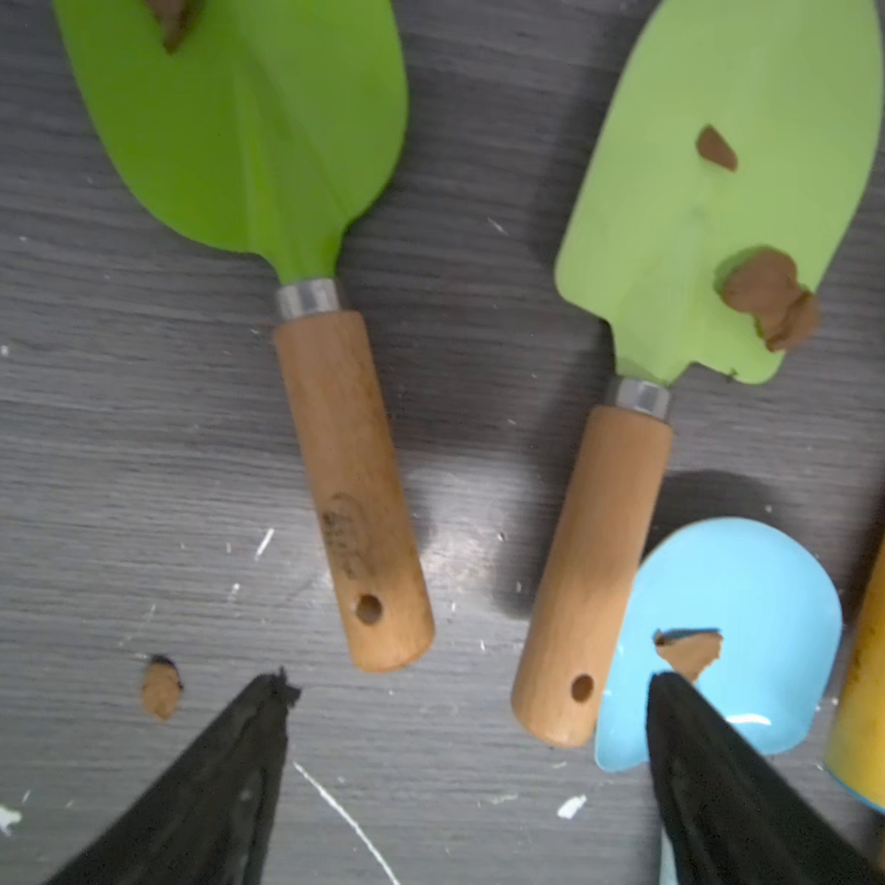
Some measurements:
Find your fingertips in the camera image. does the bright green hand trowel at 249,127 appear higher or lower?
higher

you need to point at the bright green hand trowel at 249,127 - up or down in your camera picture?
up

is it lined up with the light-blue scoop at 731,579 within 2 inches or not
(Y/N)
N

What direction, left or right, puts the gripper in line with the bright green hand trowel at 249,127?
left

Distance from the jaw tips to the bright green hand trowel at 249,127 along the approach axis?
2.5 inches

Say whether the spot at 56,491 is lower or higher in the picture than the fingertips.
higher

